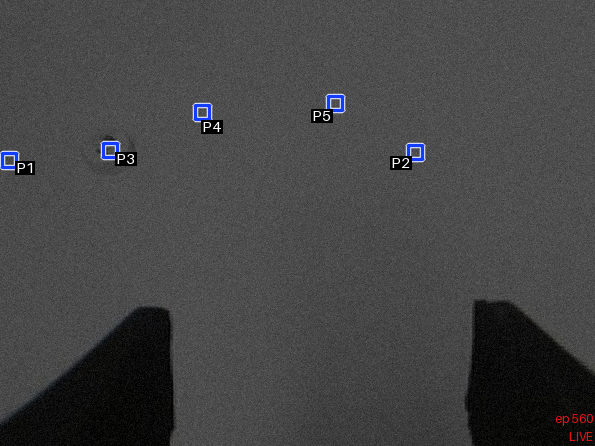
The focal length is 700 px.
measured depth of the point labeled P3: 17.7 in
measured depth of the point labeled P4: 19.1 in
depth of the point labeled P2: 18.3 in
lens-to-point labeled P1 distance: 18.1 in
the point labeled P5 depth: 19.3 in
